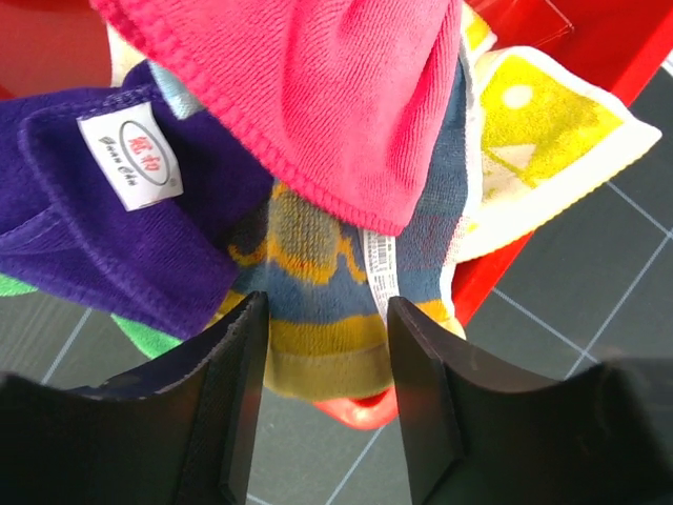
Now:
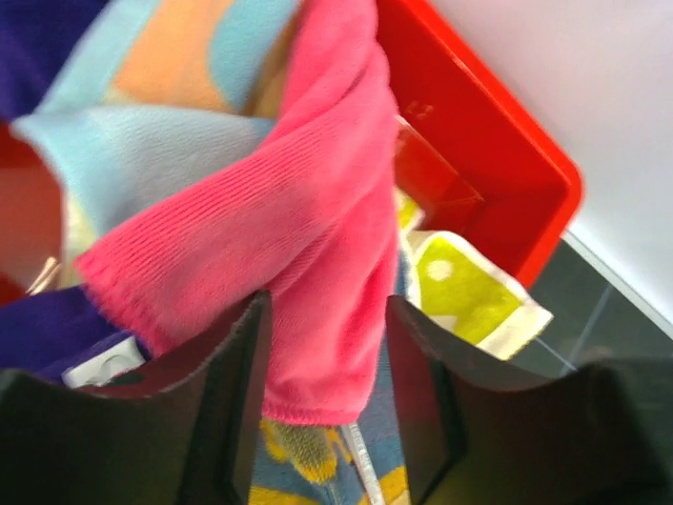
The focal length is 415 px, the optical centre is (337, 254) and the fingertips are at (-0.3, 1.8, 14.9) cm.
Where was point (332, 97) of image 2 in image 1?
out of view
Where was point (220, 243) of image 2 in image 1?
out of view
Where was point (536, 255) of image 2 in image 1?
[641, 64]
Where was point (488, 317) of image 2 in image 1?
[577, 141]
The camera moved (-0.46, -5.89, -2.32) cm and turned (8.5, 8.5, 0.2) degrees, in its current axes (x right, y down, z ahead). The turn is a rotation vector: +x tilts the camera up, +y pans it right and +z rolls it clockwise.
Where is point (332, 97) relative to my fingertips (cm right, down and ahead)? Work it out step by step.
Same point in image 1: out of view, so can't triangulate
Depth ≈ 13.6 cm
Right of the camera = (x - centre x) * depth / focal length = (332 - 337) * 13.6 / 415 = -0.2 cm
Down from the camera = (y - centre y) * depth / focal length = (97 - 254) * 13.6 / 415 = -5.1 cm
From the fingertips = (right, down, depth) - fingertips = (-0.2, -5.1, 13.6) - (-0.3, 1.8, 14.9) = (0.1, -6.9, -1.3) cm
Between the fingers? no
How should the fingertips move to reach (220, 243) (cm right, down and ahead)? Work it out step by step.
Same point in image 1: out of view, so can't triangulate
Depth ≈ 11.0 cm
Right of the camera = (x - centre x) * depth / focal length = (220 - 337) * 11.0 / 415 = -3.1 cm
Down from the camera = (y - centre y) * depth / focal length = (243 - 254) * 11.0 / 415 = -0.3 cm
From the fingertips = (right, down, depth) - fingertips = (-3.1, -0.3, 11.0) - (-0.3, 1.8, 14.9) = (-2.8, -2.1, -3.9) cm
Between the fingers? no
